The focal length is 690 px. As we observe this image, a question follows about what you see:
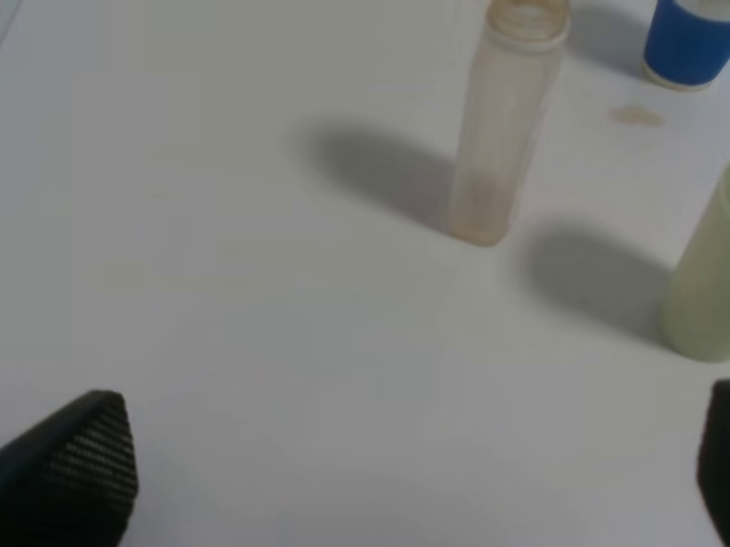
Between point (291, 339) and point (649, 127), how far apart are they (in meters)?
0.327

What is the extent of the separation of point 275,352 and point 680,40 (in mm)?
378

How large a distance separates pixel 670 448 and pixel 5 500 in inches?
13.60

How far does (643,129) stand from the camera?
0.527 m

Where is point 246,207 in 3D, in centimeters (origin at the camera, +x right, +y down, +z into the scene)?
(-8.1, -4.6, 45.3)

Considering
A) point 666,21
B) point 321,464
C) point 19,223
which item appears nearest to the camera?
point 321,464

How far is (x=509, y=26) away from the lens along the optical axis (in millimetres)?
337

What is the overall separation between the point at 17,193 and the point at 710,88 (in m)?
0.519

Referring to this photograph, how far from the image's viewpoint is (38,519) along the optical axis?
9.7 centimetres

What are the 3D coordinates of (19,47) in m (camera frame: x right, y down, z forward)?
(-0.275, -0.180, 0.546)

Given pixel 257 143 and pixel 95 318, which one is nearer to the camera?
pixel 95 318

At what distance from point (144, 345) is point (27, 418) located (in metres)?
0.066

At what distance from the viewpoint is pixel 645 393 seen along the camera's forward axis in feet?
1.257

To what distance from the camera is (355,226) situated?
0.448 meters

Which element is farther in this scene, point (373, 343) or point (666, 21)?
point (666, 21)

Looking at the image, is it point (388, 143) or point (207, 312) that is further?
point (388, 143)

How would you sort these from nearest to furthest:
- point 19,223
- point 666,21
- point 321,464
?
point 321,464
point 19,223
point 666,21

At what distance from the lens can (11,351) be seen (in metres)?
0.375

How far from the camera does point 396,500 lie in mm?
336

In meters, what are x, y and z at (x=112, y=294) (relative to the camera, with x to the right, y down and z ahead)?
(-0.150, 0.010, 0.403)

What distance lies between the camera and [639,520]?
1.109 ft

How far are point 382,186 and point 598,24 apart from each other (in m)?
0.289

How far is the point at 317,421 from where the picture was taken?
0.360 metres
